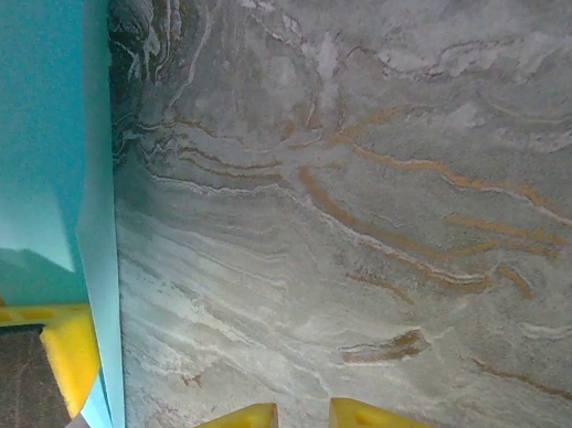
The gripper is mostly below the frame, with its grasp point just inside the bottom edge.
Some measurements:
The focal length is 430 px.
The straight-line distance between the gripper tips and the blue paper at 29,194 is 121 millimetres.
